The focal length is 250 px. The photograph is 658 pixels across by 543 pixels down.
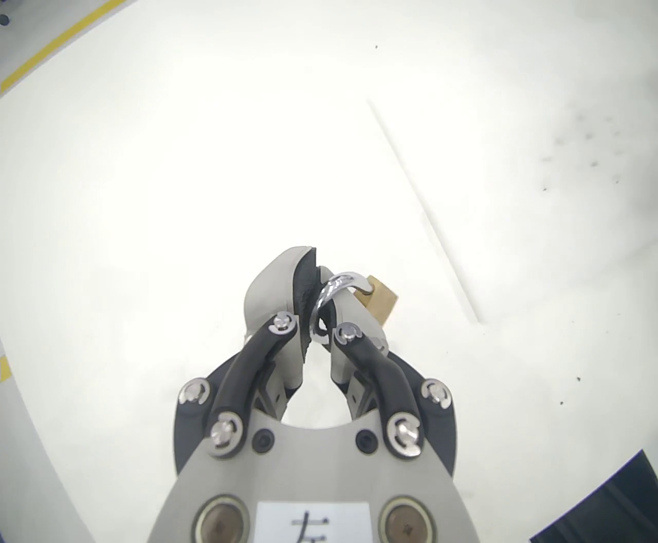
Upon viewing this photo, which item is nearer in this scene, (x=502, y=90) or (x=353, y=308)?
(x=353, y=308)

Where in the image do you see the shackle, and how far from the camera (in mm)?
(333,287), 116 mm

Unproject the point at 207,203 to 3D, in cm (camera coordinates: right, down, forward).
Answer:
(-9.1, -5.6, 19.8)

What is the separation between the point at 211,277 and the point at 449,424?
18.0 centimetres

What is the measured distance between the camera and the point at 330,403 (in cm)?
18.1

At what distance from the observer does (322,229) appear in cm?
19.0

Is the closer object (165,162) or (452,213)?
(452,213)

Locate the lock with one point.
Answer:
[382, 301]

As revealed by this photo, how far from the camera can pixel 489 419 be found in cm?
17.2

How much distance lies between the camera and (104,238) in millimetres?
203

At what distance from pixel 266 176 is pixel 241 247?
0.060m

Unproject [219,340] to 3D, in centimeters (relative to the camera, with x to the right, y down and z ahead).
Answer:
(-7.8, 5.3, 19.0)

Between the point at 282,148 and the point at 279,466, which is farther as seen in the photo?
the point at 282,148

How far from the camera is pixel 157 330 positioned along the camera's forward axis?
0.194 meters

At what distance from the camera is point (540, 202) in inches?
7.05

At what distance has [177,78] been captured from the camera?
0.209 metres

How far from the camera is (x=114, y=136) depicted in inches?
8.24

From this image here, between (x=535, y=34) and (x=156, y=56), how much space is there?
0.346m

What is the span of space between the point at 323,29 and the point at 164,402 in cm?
34.1
